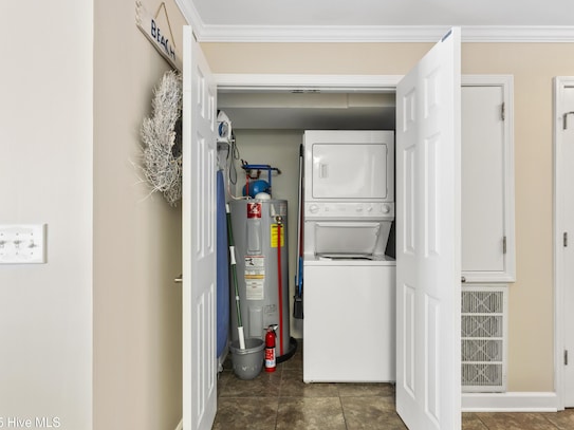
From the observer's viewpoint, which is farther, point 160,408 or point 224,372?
point 224,372

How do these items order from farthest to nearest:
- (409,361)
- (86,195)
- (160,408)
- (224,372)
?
1. (224,372)
2. (409,361)
3. (160,408)
4. (86,195)

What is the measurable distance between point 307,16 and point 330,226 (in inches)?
59.5

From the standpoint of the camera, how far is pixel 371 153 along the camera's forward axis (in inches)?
110

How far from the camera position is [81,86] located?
1193 mm

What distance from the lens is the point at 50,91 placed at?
1200 millimetres

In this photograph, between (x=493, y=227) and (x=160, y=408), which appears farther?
(x=493, y=227)

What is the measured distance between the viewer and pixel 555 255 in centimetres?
223

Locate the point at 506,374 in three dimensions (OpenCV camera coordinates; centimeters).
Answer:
(145, 105, 225)

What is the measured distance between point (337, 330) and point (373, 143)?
1.48m

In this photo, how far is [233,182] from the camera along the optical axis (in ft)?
11.6

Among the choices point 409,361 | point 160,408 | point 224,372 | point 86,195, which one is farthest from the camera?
point 224,372

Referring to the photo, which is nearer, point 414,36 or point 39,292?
point 39,292

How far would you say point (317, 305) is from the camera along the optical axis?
263cm

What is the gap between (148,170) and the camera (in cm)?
152

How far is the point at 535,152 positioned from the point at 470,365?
1.47m

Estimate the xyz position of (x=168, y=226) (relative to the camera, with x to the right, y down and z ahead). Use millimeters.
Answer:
(-608, 61, 1856)

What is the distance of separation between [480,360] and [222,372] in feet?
6.38

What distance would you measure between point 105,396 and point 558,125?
2.87 meters

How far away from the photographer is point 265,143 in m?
3.58

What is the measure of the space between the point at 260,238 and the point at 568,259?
2.25 metres

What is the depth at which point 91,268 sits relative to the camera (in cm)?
119

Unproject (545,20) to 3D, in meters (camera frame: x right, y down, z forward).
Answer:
(1.62, -1.22, 2.14)
